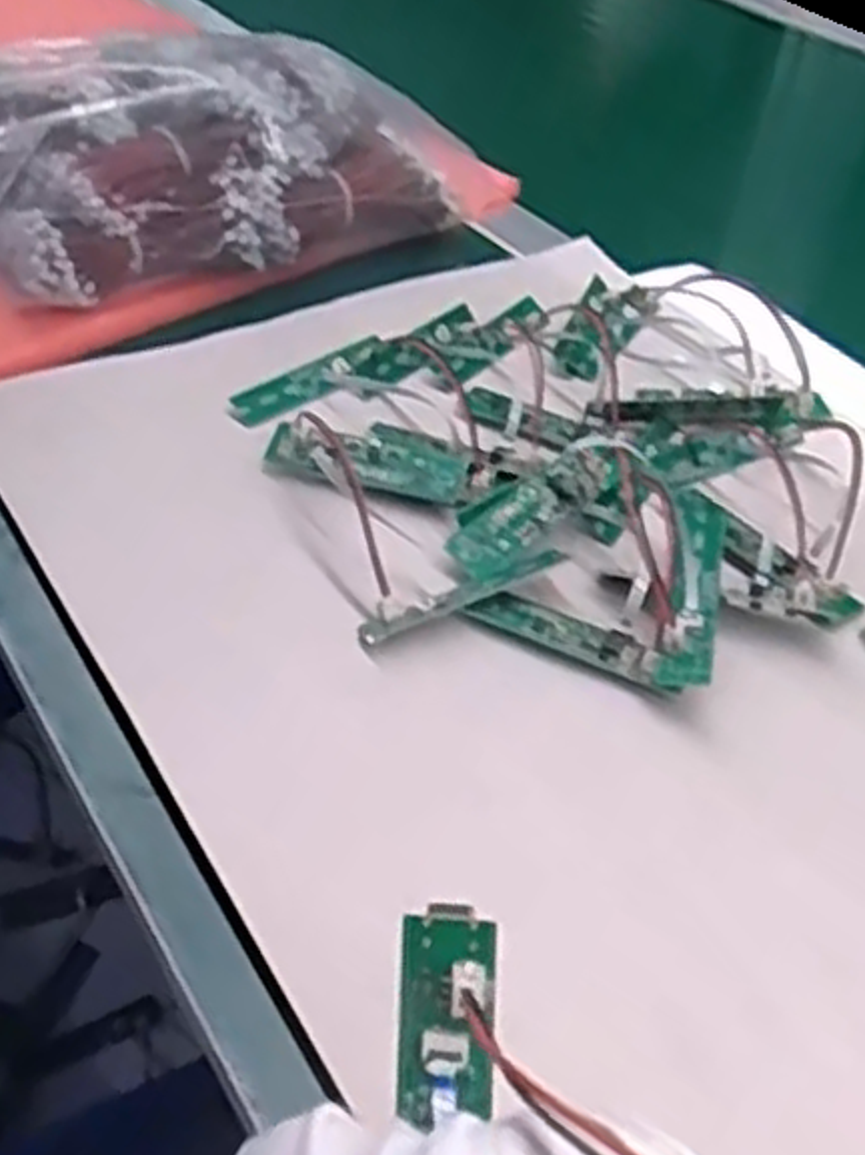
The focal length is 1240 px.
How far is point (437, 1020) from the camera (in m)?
0.221
